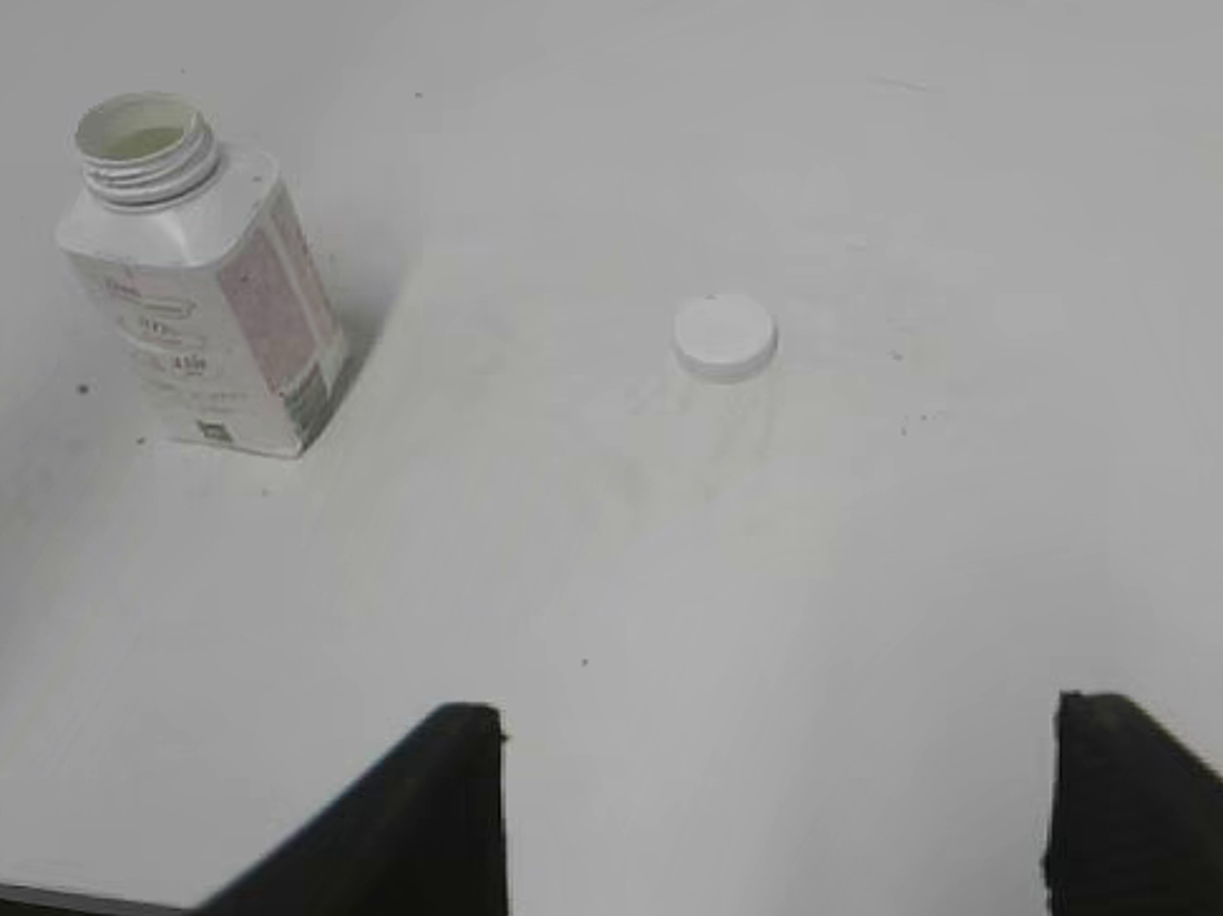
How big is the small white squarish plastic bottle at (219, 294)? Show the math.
Actual size: about 12.6 cm
Edge pixels: (107, 100), (306, 445)
Apparent size = sqrt((306 - 107)^2 + (445 - 100)^2) = 398 px
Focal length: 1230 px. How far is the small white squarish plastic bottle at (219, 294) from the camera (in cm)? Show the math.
Distance = focal length * actual size / apparent size = 1230 * 12.6 / 398 = 38.9 cm
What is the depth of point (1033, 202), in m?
0.534
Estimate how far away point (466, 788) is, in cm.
10.5
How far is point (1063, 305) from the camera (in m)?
0.496
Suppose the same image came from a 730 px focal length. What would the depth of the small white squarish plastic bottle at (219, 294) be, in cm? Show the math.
Distance = focal length * actual size / apparent size = 730 * 12.6 / 398 = 23.1 cm
